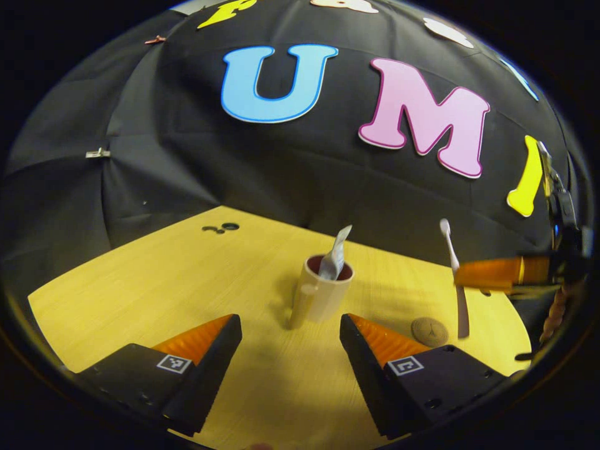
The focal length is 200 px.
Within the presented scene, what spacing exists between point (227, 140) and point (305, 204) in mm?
324

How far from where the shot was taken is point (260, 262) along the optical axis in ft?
1.367

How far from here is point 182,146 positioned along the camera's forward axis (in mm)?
556

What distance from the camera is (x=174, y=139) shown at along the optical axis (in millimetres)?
545

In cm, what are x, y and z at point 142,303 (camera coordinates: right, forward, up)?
(-25.0, 22.2, -14.0)

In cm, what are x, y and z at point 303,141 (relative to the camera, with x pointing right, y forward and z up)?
(1.0, 47.0, 24.1)

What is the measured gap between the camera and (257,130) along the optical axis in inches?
18.99

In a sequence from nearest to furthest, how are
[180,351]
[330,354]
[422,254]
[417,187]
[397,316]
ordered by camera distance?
[180,351]
[330,354]
[397,316]
[417,187]
[422,254]

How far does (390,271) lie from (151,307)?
0.528 metres

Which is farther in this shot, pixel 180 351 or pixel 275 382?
pixel 275 382

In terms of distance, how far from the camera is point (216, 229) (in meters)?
0.524

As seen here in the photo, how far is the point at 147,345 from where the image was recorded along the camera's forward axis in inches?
6.19

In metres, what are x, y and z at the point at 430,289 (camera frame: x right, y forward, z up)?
(0.332, 0.405, -0.181)

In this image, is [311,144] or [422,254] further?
[422,254]

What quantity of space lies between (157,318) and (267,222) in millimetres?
468

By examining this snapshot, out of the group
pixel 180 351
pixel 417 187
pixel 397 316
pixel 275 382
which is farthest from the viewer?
pixel 417 187

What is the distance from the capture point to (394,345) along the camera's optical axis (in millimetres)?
87

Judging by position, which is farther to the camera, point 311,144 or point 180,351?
point 311,144

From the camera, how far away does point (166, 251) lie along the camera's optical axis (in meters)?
0.371

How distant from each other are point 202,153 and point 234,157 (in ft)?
0.422

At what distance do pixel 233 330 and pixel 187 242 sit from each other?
384 mm

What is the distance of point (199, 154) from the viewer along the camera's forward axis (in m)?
0.569

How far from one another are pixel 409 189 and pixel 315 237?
1.011 ft
